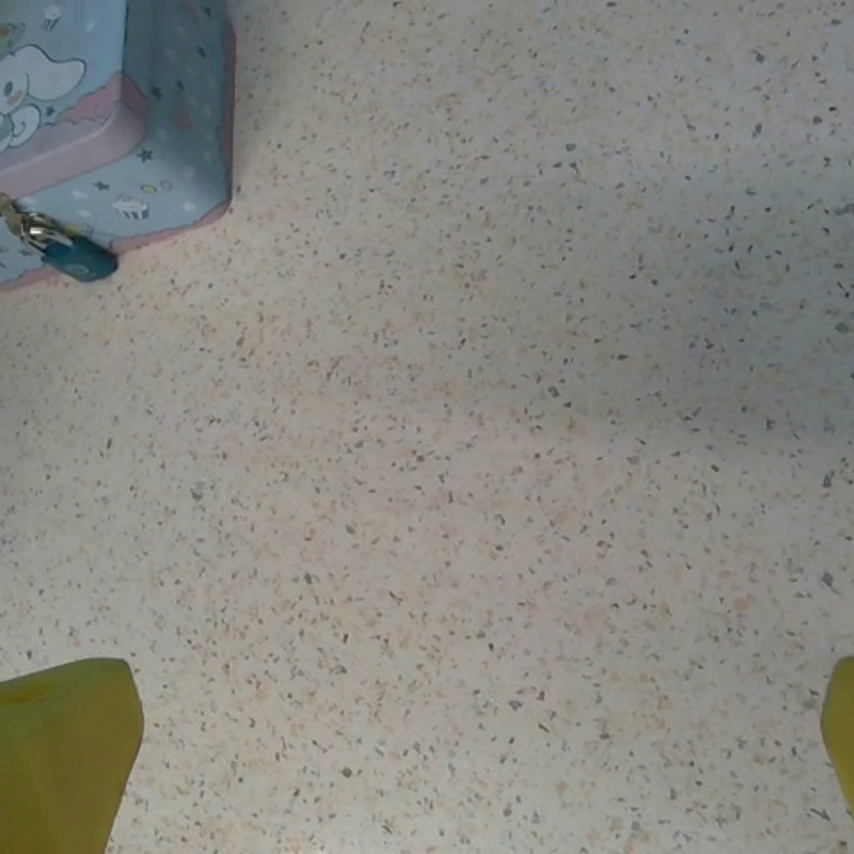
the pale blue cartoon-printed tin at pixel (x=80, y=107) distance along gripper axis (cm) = 25.4
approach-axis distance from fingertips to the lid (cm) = 27.4
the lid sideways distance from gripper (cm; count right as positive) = -20.5
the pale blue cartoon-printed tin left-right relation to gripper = left
